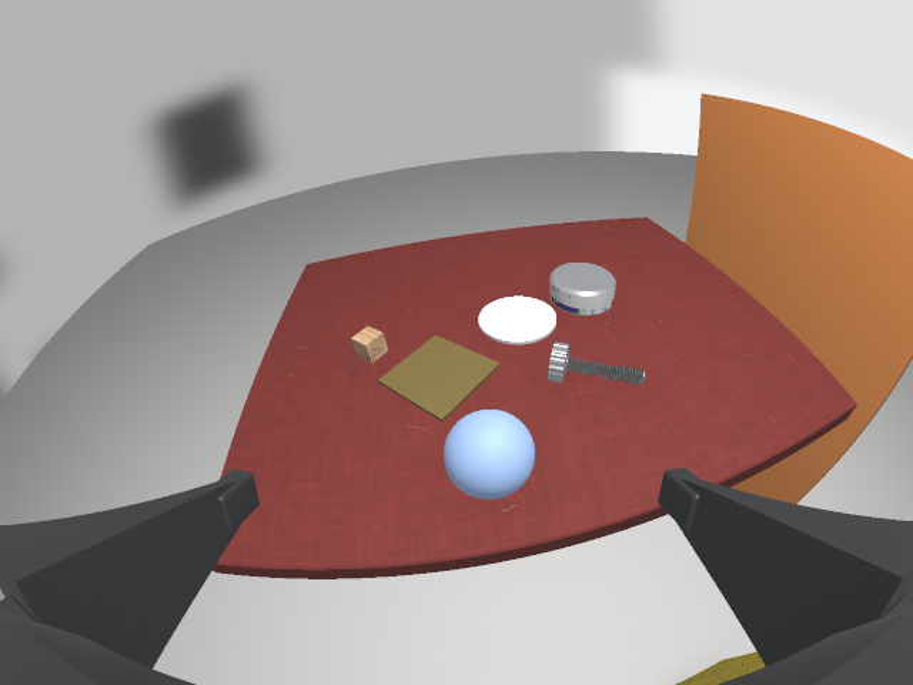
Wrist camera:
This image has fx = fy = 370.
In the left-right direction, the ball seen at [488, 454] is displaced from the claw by 19 millimetres right.
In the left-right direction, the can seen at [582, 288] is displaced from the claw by 148 millimetres right.
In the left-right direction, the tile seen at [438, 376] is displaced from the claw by 20 millimetres left.
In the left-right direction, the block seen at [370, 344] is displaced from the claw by 96 millimetres left.
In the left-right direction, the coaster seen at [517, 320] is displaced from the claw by 70 millimetres right.
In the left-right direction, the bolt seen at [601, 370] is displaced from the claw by 134 millimetres right.
